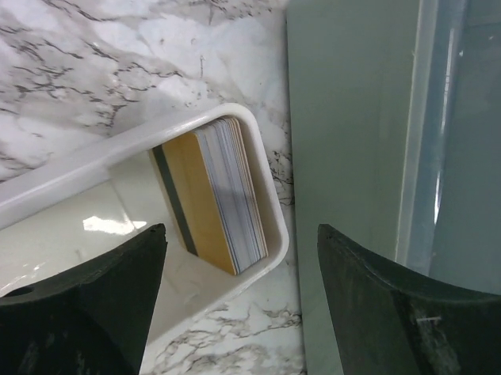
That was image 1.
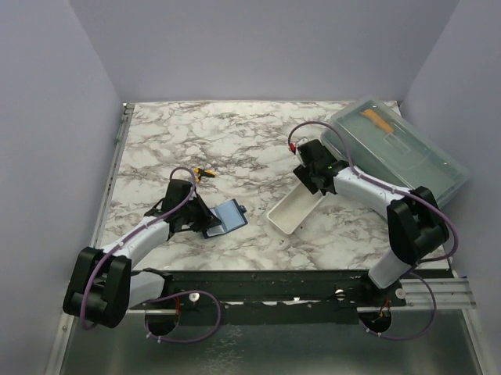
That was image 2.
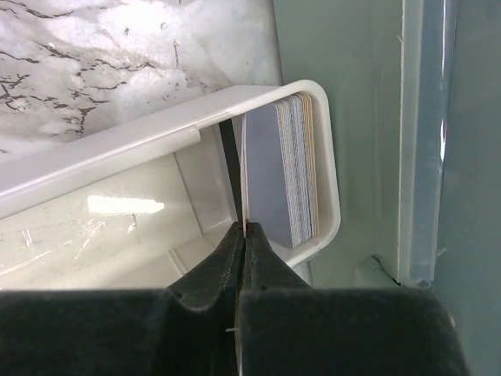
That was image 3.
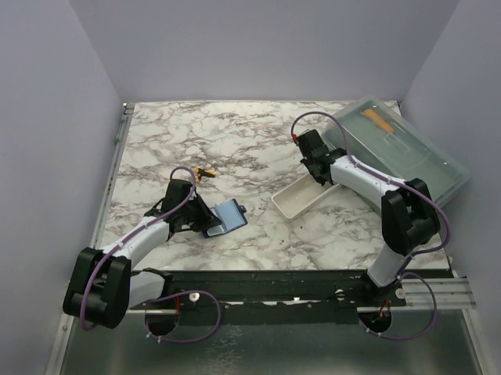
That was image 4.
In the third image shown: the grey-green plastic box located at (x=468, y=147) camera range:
13.0 cm
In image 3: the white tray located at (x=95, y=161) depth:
12.4 cm
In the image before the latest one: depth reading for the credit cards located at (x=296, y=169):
17.7 cm
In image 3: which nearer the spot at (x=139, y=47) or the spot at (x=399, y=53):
the spot at (x=399, y=53)
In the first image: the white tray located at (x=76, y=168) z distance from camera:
11.5 cm
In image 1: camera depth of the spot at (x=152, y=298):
12.7 cm
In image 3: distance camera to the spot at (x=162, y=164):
20.0 cm
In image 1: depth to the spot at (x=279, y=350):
30.7 cm
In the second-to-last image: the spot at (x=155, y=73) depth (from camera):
18.1 cm
